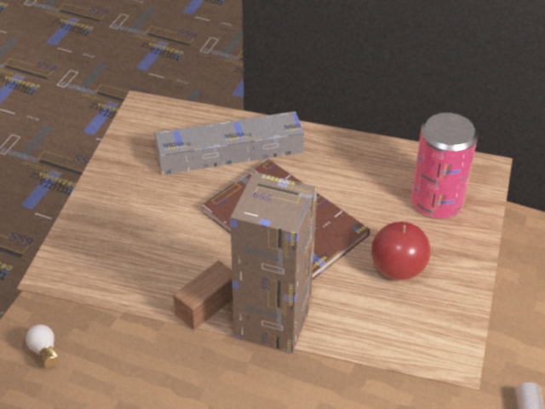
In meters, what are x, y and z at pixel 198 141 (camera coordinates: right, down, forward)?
(-0.095, -0.081, 1.304)

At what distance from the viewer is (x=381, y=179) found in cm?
130.8

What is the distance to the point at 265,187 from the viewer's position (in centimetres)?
102.0

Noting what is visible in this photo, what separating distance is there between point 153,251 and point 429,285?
1.081ft

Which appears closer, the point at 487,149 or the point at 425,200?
the point at 425,200

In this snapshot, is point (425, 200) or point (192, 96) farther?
point (192, 96)

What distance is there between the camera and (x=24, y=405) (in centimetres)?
106.7

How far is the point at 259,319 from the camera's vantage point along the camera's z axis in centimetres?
109.2

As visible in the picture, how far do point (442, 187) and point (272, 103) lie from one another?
573 mm

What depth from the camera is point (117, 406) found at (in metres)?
1.067

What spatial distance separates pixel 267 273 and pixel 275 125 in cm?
34.1

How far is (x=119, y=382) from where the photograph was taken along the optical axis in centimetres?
108.8

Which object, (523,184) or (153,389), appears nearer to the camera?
(153,389)

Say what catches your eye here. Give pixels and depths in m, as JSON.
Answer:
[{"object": "bulb", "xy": [43, 344], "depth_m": 1.092}, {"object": "can", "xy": [444, 164], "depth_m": 1.190}]

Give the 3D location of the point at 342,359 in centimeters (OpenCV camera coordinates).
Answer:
(7.7, 16.9, 111.0)

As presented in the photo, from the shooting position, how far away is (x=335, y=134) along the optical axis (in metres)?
1.368

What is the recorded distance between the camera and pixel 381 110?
64.72 inches

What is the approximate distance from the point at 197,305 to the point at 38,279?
205 mm
